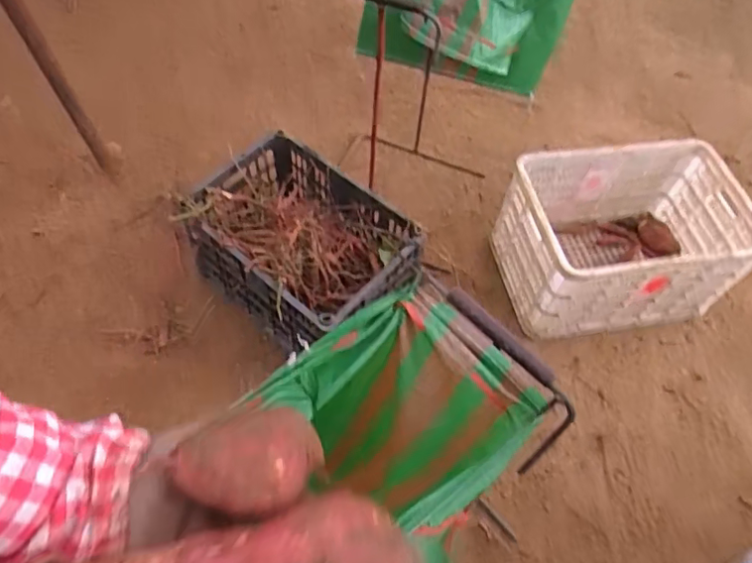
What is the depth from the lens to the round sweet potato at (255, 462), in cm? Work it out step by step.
Opposite edges: (168, 462), (323, 462)
Actual size parallel to the image plane ≈ 11.0 cm
Size in the image = 323 - 168 = 155 px
Focal length ≈ 580 px
Depth = focal length × actual size / size in the image = 580 × 11.0 / 155 = 41.2 cm
